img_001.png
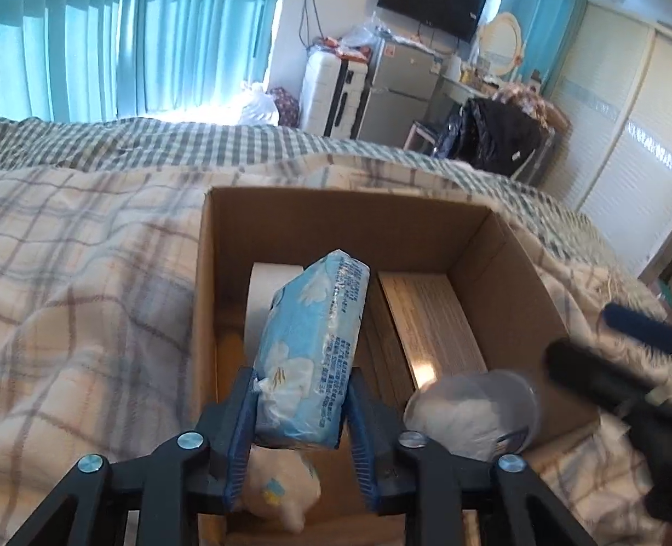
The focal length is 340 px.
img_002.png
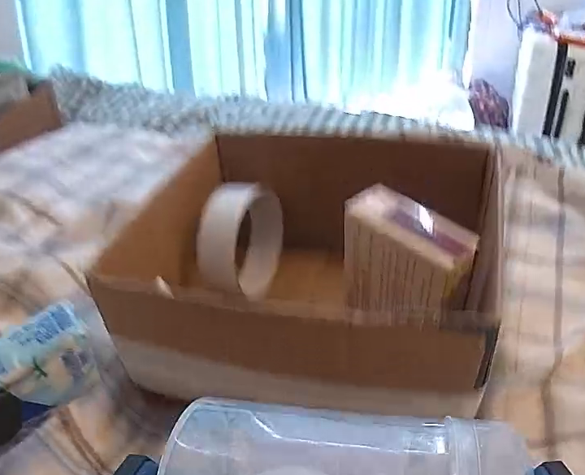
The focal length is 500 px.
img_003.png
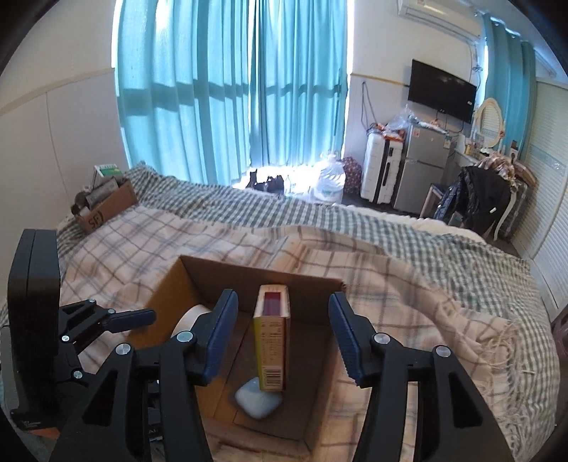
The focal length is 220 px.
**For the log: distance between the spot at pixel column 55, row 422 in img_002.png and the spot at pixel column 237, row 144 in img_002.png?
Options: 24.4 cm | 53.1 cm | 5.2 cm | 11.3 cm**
24.4 cm

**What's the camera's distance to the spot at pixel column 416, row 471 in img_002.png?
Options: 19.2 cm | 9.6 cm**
9.6 cm

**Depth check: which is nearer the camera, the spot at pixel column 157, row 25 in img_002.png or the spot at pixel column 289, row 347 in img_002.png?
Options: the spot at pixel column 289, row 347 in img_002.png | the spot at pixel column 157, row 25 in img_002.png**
the spot at pixel column 289, row 347 in img_002.png

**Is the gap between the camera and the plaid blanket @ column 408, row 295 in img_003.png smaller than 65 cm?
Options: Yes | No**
Yes

